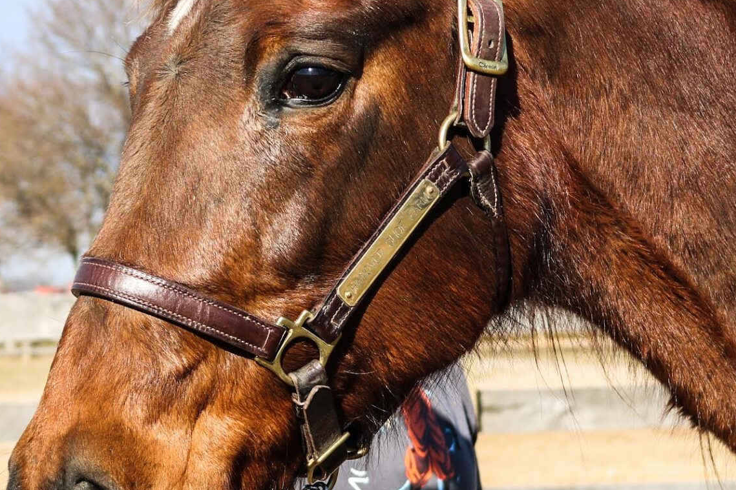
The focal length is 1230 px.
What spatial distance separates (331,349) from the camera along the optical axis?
6.00 ft

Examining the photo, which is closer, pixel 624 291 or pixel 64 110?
pixel 624 291

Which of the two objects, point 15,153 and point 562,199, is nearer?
point 562,199

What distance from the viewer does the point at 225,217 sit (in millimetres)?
1784

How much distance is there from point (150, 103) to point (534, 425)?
4549 millimetres

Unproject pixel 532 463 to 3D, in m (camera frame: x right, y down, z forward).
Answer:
(1.90, 2.52, 14.41)

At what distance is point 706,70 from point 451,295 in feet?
1.81

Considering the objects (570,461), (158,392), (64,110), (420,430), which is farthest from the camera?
(64,110)

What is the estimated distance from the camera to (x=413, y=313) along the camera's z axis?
1890 mm

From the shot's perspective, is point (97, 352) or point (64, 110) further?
point (64, 110)

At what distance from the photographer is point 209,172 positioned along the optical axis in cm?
179

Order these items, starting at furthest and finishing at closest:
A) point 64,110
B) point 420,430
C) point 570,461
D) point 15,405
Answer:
point 64,110, point 570,461, point 15,405, point 420,430

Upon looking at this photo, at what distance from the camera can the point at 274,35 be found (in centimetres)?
181

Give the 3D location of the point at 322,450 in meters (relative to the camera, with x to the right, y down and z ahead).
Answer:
(-0.07, 0.31, 1.88)

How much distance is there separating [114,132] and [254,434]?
4026 centimetres

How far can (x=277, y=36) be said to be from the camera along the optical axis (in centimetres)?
181

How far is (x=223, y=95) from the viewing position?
1.81m

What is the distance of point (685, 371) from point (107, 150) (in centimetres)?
4052

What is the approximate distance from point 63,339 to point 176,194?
0.27 m

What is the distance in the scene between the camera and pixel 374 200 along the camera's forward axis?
1841 millimetres

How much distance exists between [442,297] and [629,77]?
1.52ft

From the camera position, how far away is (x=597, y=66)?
1.95 metres

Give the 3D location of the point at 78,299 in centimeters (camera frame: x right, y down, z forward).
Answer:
(-43, 8, 182)
